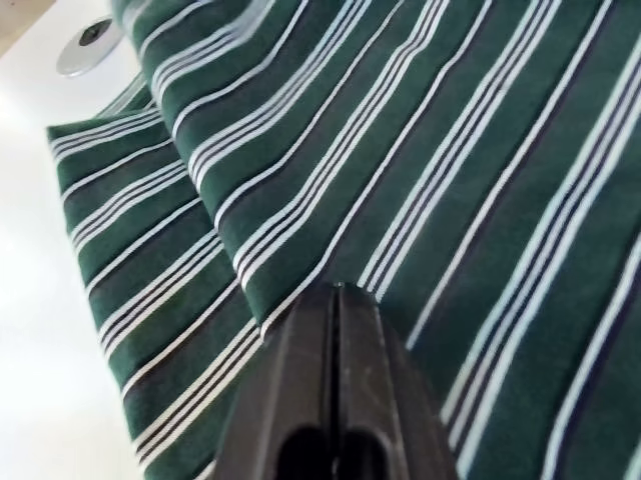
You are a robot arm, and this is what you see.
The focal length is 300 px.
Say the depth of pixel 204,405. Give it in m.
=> 0.09 m
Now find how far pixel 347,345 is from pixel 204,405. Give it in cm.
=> 5 cm
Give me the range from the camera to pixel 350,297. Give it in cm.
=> 7 cm
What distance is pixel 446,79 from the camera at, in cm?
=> 10 cm
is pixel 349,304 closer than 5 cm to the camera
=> no
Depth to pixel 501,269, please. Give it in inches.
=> 3 in
